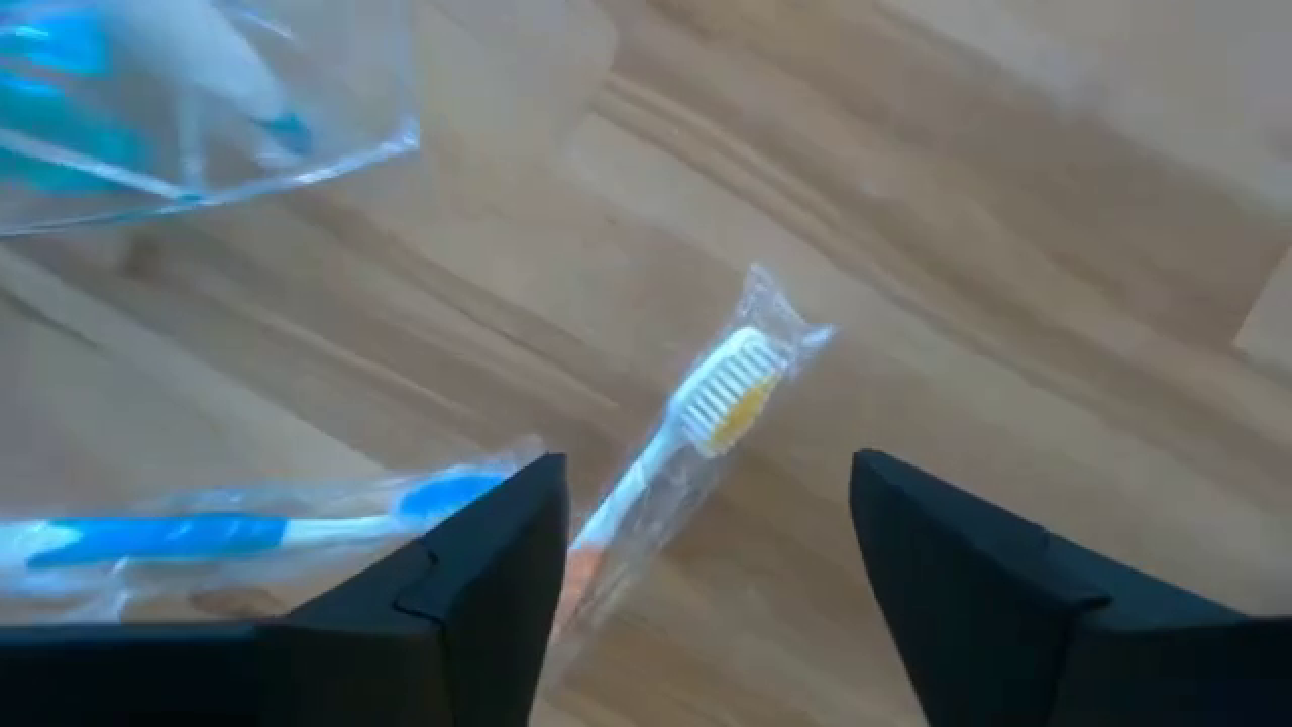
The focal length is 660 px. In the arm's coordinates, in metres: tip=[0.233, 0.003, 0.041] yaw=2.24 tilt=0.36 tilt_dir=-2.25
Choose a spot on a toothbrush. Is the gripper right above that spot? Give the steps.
Toothbrush: pixel (723, 392)
Spot straight below the gripper: (719, 438)
Gap right in the image ≈ 0.001 m
Gap up in the image ≈ 0.011 m
Image right, in the arm's axes = (cos(yaw), sin(yaw)) = (cos(2.24), sin(2.24)) = (-0.620, 0.784)
Image up, in the arm's axes = (-sin(yaw), cos(yaw)) = (-0.784, -0.620)
Move = gap right × image right + gap up × image up = 0.001 × (-0.620, 0.784) + 0.011 × (-0.784, -0.620) = (-0.009, -0.006) m
New position = tip + move = (0.233, 0.003) + (-0.009, -0.006) = (0.224, -0.003) m
Length of the move = √((-0.009)² + (-0.006)²) = 0.011 m
Lined up (within 0.02 m)? 0.011 < 0.02, so yes
